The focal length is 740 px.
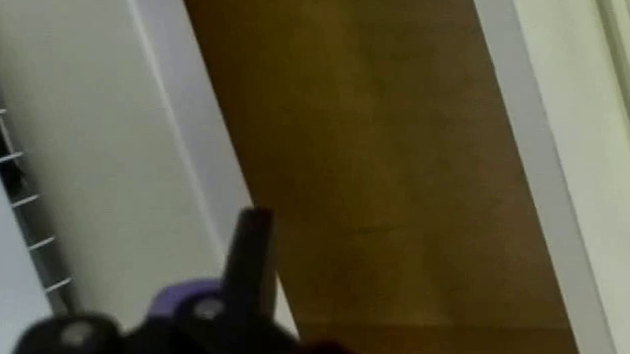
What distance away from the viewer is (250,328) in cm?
11.2

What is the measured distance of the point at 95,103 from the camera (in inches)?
19.45

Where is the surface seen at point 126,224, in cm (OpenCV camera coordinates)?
(-13.0, 3.2, 51.7)

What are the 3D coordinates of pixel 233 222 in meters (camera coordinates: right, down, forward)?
(-0.051, 0.028, 0.470)

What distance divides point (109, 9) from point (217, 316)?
37.6 cm

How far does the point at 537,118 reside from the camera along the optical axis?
1.074ft

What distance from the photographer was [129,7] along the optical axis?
441mm

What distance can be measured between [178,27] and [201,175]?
0.093 metres

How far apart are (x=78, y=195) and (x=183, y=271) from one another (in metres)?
0.118

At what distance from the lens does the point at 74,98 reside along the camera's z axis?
51.1 centimetres

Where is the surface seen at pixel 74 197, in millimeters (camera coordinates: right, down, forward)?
(-179, 15, 554)

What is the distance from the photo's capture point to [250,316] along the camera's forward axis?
11.6 cm

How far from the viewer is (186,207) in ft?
1.525

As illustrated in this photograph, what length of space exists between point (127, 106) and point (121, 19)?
5.5 cm

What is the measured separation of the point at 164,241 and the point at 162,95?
0.103 metres

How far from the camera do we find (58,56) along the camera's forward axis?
506 millimetres

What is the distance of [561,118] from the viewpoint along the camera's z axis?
33.4 cm
